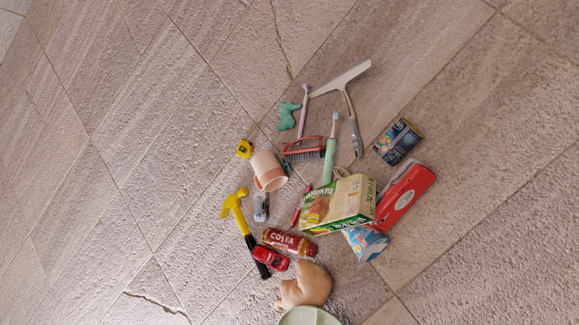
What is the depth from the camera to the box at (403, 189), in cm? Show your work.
Opposite edges: (426, 165), (371, 225)
Real span parallel to the image plane ≈ 20.7 cm
Apparent span = sqrt((426 - 371)^2 + (225 - 165)^2) = 81 px
Focal length ≈ 420 px
Distance from the camera = focal length * real span / apparent span = 420 * 20.7 / 81 = 107.3 cm
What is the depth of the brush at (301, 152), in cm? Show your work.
Opposite edges: (282, 153), (326, 146)
Real span parallel to the image plane ≈ 13.1 cm
Apparent span = sqrt((326 - 282)^2 + (153 - 146)^2) = 45 px
Distance from the camera = focal length * real span / apparent span = 420 * 13.1 / 45 = 122.3 cm
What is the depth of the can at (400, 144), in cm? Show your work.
Opposite edges: (381, 158), (413, 126)
Real span parallel to the image plane ≈ 11.8 cm
Apparent span = sqrt((413 - 381)^2 + (158 - 126)^2) = 45 px
Distance from the camera = focal length * real span / apparent span = 420 * 11.8 / 45 = 110.1 cm
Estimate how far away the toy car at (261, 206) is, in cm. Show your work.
Opposite edges: (261, 190), (261, 222)
Real span parallel to the image plane ≈ 10.0 cm
Apparent span = 222 - 190 = 32 px
Distance from the camera = focal length * real span / apparent span = 420 * 10.0 / 32 = 131.2 cm
